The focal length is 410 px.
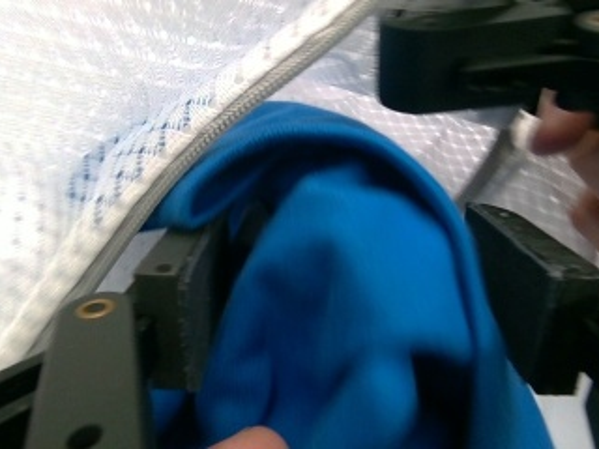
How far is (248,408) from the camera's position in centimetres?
8.3

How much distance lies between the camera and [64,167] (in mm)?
172

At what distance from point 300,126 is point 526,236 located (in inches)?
2.02

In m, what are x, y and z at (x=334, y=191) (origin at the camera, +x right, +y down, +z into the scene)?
(0.007, -0.007, 0.081)

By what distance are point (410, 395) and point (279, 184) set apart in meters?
0.05

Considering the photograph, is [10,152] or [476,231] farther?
[10,152]

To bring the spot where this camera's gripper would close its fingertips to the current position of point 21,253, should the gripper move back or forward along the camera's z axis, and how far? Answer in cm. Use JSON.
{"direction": "forward", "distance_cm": 3.4}

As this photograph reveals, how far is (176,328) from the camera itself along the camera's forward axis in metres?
0.07

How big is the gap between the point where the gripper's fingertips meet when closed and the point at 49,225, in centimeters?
11.4

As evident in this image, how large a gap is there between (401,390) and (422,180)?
41 millimetres

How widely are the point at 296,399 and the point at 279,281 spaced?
0.02m

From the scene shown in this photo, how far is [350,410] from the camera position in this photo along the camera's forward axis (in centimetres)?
7.0

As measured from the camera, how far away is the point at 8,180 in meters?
0.16

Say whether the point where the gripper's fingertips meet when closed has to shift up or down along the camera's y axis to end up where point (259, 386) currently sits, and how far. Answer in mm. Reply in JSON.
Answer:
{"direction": "down", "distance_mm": 31}

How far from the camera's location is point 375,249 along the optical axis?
0.08 m

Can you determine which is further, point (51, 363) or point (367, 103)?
point (367, 103)

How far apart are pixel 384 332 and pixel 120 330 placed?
1.68 inches

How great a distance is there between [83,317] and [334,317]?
0.04 m

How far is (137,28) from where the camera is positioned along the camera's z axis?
246 mm

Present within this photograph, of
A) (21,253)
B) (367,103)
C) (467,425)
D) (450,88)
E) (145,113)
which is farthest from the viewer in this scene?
(367,103)

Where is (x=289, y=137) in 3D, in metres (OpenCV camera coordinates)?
(-0.002, -0.018, 0.085)

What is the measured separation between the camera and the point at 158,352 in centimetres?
7.1

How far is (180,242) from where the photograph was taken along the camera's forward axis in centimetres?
8.1

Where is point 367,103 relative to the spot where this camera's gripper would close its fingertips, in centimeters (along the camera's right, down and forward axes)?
(3.0, -7.4, 13.1)

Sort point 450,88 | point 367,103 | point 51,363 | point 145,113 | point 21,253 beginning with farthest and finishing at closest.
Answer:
point 367,103, point 145,113, point 21,253, point 450,88, point 51,363

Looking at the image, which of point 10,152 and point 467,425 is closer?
point 467,425

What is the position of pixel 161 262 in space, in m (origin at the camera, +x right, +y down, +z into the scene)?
(-0.025, 0.007, 0.073)
